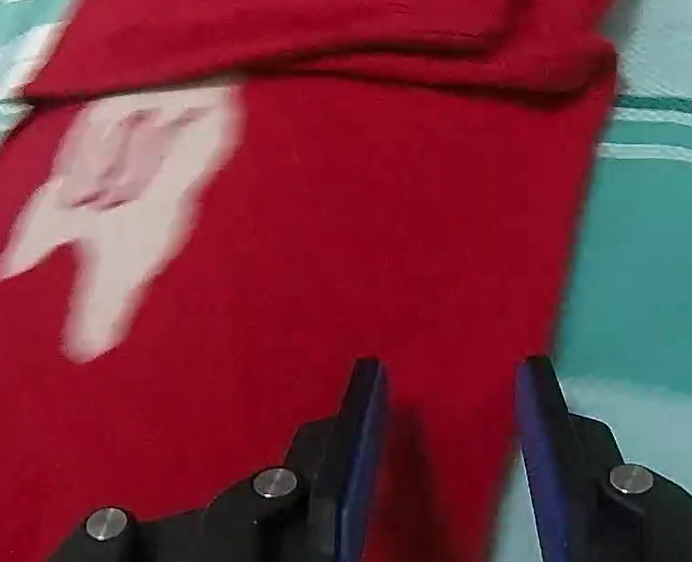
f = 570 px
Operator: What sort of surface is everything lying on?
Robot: It is lying on a teal and pale green striped cloth.
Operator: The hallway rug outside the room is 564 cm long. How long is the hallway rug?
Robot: It's 564 cm long.
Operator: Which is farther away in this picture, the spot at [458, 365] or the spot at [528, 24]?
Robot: The spot at [528, 24] is more distant.
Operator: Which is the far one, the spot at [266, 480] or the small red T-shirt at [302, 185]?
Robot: The small red T-shirt at [302, 185] is further away.
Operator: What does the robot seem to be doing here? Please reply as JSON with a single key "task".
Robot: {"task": "folding a red garment"}
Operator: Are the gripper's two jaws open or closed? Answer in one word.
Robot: Open
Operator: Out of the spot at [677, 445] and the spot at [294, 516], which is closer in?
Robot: The spot at [294, 516], it seems.
